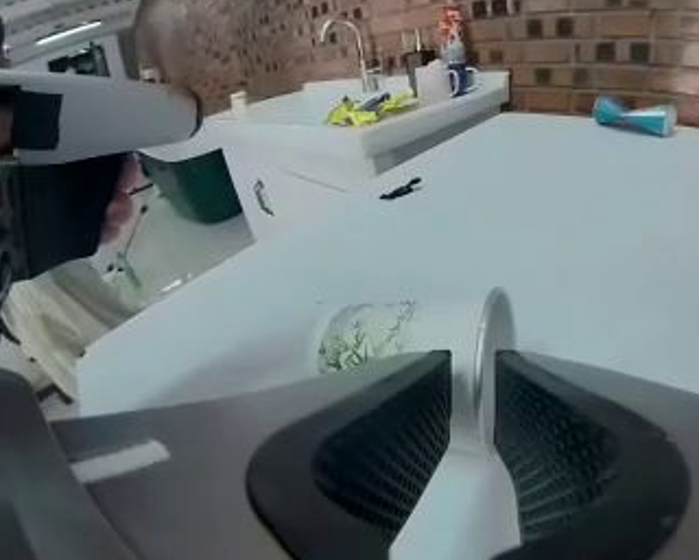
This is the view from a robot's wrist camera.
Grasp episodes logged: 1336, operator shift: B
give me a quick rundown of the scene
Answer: A gripper with black textured fingers is over a white tabletop, right at a white cup with a green plant print. Behind it there's a sink with a curved metal faucet, some yellow material on its edge and a few containers beside it, against a brown tiled wall. On the left, part of another device and someone's hand are visible, with a dark green bin further back.
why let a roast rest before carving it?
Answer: Resting lets the juices settle so less runs out when you slice it.
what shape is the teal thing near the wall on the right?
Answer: It's hourglass-shaped, with wide ends and a narrow middle.
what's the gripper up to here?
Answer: It looks like it's picking up or setting down a paper cup that's lying on its side.
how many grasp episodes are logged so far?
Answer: 1336 grasp episodes are logged.
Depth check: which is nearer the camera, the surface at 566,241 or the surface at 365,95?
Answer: Should be the surface at 566,241.
